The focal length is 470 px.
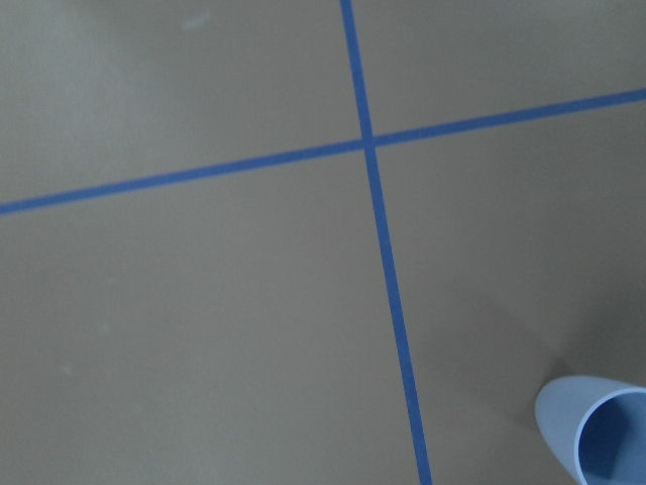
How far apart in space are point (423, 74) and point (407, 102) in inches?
1.17

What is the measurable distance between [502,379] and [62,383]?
0.389m

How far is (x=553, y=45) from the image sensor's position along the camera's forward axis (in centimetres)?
41.5

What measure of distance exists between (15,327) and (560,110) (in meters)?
0.529

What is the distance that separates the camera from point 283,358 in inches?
16.19

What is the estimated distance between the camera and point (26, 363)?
42.8 cm

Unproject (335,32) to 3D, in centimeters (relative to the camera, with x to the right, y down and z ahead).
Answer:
(1.1, -19.5, 43.2)

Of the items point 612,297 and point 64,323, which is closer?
point 612,297

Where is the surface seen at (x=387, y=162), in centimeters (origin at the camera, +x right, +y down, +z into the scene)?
(5.7, -7.4, 41.9)

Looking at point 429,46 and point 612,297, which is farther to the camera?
point 429,46

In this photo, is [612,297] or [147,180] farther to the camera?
[147,180]

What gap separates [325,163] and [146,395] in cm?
26.1

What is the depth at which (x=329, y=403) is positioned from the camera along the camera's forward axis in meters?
0.405

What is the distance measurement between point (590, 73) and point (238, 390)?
16.39 inches

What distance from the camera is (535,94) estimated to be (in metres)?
0.413

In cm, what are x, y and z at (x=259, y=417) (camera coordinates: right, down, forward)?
(-5.5, 15.0, 40.8)

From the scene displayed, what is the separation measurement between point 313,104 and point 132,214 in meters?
0.194

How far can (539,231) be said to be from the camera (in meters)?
0.404

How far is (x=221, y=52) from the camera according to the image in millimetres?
439

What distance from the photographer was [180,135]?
0.435m

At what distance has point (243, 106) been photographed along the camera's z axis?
43.3 cm
